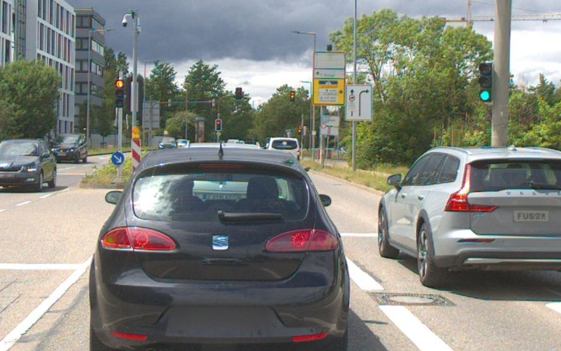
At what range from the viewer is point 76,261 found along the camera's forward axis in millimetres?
12437

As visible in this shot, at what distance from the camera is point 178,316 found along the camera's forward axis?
240 inches

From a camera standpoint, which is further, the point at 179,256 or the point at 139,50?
the point at 139,50

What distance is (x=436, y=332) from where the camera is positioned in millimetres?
8175

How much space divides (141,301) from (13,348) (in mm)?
1645

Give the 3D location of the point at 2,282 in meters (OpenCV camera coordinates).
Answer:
(-3.01, 1.10, 10.64)

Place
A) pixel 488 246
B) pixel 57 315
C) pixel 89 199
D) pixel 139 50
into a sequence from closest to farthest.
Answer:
1. pixel 57 315
2. pixel 488 246
3. pixel 89 199
4. pixel 139 50

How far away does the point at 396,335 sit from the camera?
8076 millimetres

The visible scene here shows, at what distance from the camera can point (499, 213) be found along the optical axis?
33.0ft

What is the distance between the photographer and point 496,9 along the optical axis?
22384mm

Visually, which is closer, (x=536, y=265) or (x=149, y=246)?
(x=149, y=246)

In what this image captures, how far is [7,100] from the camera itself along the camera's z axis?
60284mm

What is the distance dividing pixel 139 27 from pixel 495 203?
30.0m

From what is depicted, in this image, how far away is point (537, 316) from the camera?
29.6 feet

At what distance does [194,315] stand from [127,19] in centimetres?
3366

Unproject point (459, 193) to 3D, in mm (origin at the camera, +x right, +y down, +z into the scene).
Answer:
(1814, 173, 10166)

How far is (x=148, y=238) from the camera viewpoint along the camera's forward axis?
6.21 m

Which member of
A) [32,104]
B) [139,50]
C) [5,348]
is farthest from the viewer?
[32,104]

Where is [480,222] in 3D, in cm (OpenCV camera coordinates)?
(201, 44, 1007)

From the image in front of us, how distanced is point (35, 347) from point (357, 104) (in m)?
39.8

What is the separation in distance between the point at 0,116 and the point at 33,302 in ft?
154

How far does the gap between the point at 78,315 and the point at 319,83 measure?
59.6m
